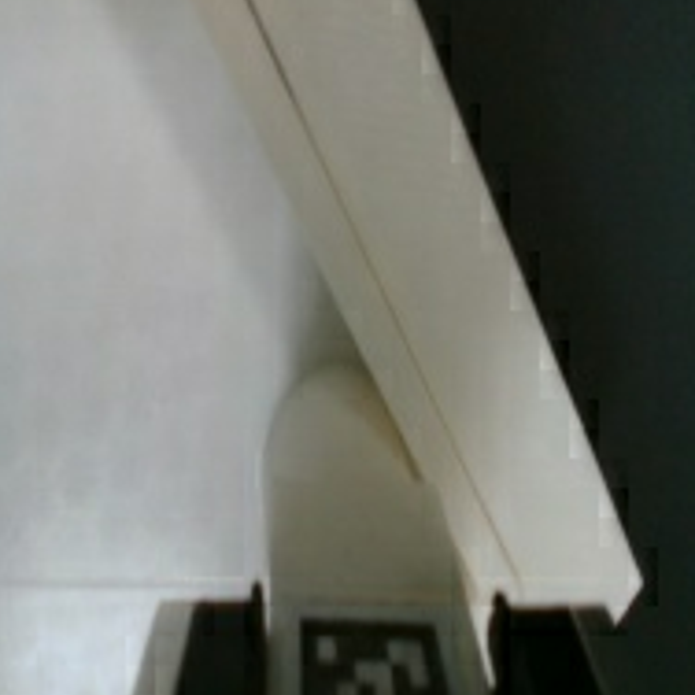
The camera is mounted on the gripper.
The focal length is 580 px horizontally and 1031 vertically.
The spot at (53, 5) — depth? roughly 10.6cm
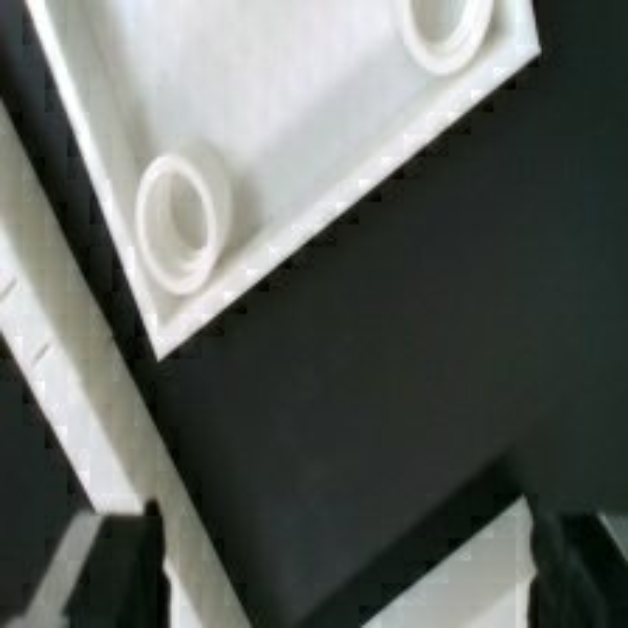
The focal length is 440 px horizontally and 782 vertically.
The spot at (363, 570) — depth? roughly 23.9cm
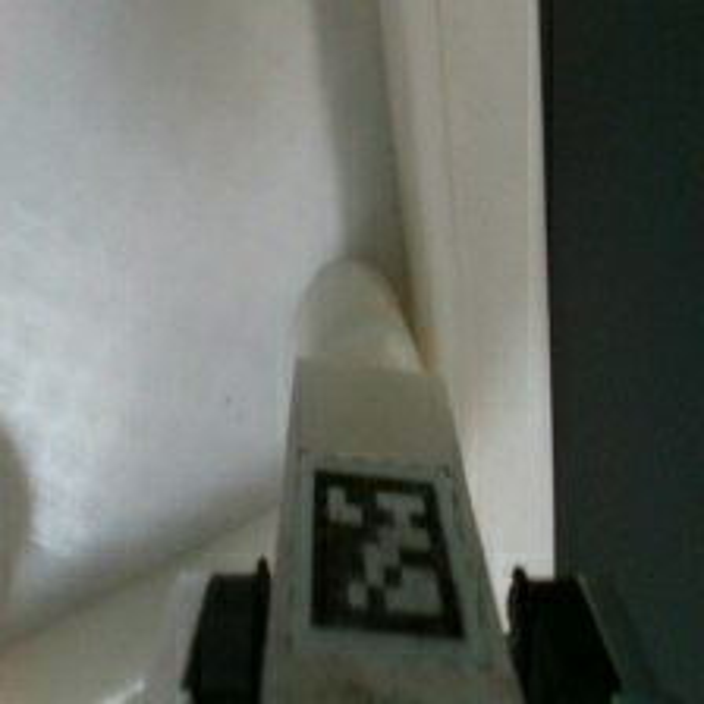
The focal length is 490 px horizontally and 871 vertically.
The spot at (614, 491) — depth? roughly 17.1cm
